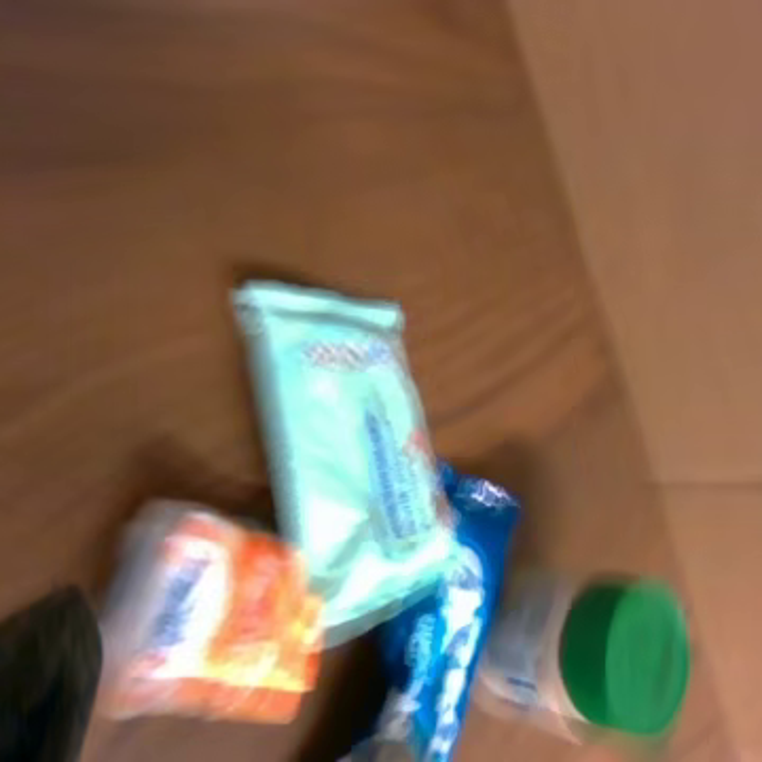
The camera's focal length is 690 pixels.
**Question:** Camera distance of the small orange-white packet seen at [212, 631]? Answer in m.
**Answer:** 0.224m.

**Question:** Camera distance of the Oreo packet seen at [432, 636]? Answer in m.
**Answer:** 0.285m.

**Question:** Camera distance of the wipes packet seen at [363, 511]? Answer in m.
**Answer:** 0.268m.

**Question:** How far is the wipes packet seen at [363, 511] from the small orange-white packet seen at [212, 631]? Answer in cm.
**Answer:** 7.0cm.

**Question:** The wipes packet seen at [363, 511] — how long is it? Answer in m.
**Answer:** 0.142m.

